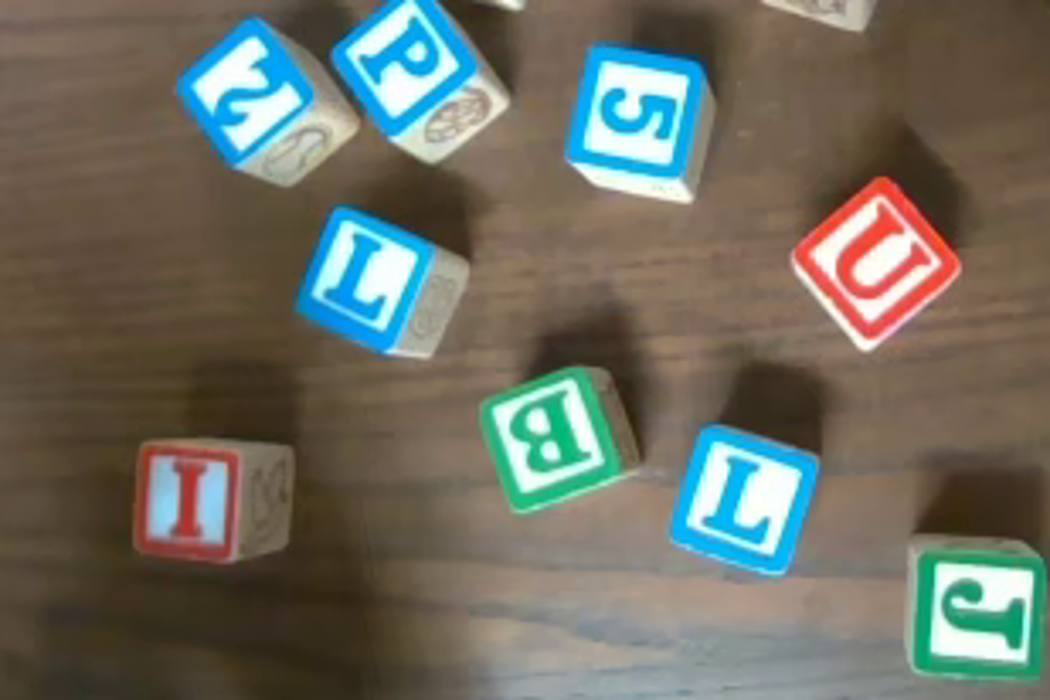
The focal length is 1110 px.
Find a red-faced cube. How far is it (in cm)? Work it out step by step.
Position in the image: (871, 263)
Opposite edges: (824, 307), (925, 221)
Apparent span = √((925 − 824)² + (307 − 221)²) = 133 px
Physical span ≈ 3.2 cm
Depth = focal length × physical span ÷ apparent span = 1110 × 3.2 ÷ 133 = 26.7 cm
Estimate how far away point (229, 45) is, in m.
0.290
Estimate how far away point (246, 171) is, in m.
0.298
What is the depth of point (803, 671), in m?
0.301
